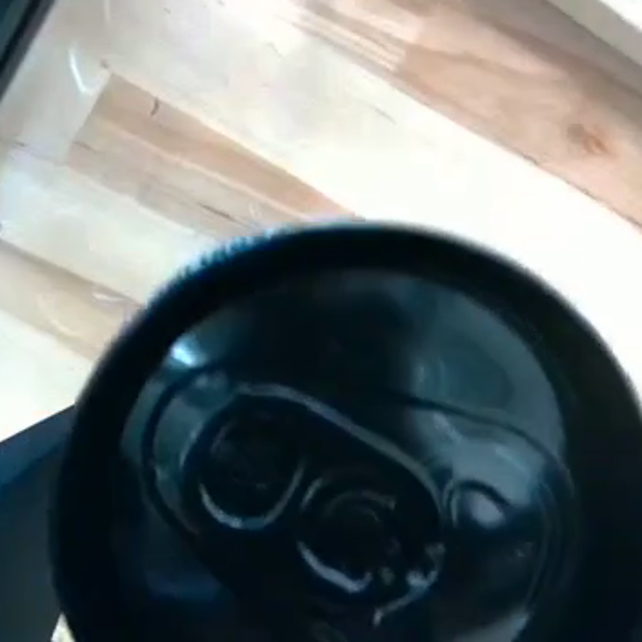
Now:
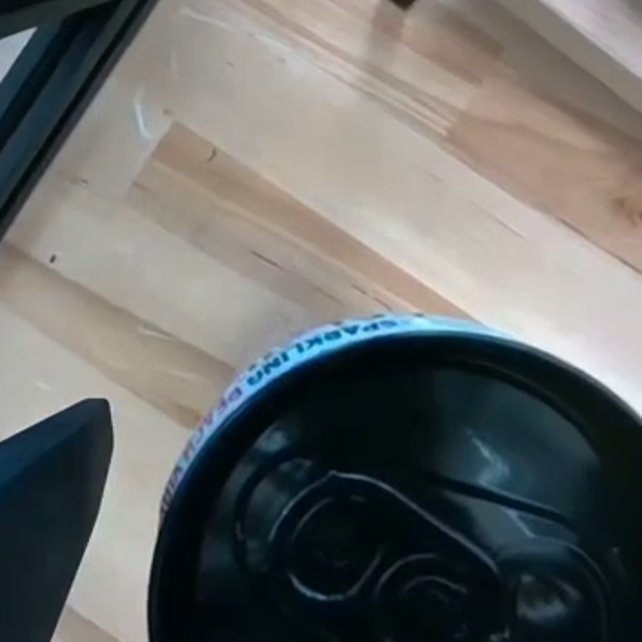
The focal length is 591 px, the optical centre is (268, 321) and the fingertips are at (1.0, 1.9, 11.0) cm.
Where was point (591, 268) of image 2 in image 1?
[548, 195]
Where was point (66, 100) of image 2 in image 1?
out of view
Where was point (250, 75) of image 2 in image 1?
[188, 20]
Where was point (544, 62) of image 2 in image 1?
out of view
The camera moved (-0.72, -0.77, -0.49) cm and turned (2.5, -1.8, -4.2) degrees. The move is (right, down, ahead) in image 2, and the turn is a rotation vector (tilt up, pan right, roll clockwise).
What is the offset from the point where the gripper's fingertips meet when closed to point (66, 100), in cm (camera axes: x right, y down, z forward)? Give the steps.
Match in image 1: out of view, so can't triangulate
Estimated depth: about 19.7 cm
Right of the camera = (x - centre x) * depth / focal length = (66 - 268) * 19.7 / 591 = -6.7 cm
Down from the camera = (y - centre y) * depth / focal length = (100 - 321) * 19.7 / 591 = -7.4 cm
From the fingertips = (right, down, depth) - fingertips = (-6.7, -7.4, 19.7) - (1.0, 1.9, 11.0) = (-7.7, -9.3, 8.7) cm
Is that point where the fingertips would close? no
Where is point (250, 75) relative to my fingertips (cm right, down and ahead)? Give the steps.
Match in image 1: (188, 20)
Lens distortion: small
Corrected for the turn = (188, 20) rotated by (-2.5, 1.8, 4.2) degrees = (229, 48)
Parallax in y = 48 - 75 = -27 px
Pixels from centre = 48 - 321 = -273 px
Depth = (focal length * move down - pixels from centre * move ahead) / parallax = (591 * (-0.77) - (-273) * (-0.49)) / (-27) = (-455.07 - 133.77) / (-27) = -588.84 / (-27) = 21.8 cm
Right of the camera = (x - centre x) * depth / focal length = (250 - 268) * 21.8 / 591 = -0.7 cm
Down from the camera = (y - centre y) * depth / focal length = (75 - 321) * 21.8 / 591 = -9.1 cm
From the fingertips = (right, down, depth) - fingertips = (-0.7, -9.1, 21.8) - (1.0, 1.9, 11.0) = (-1.7, -11.0, 10.8) cm
Is that point where the fingertips would close? no
